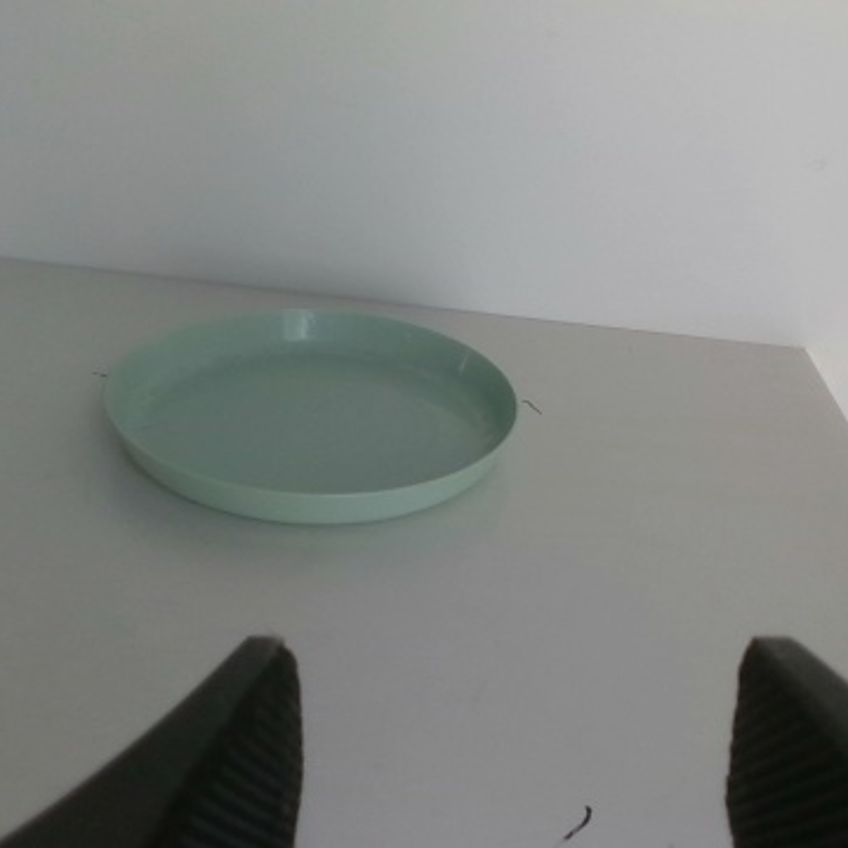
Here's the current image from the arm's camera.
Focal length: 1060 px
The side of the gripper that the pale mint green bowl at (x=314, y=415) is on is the left.
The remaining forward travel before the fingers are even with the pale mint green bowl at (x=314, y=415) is 14.6 in.
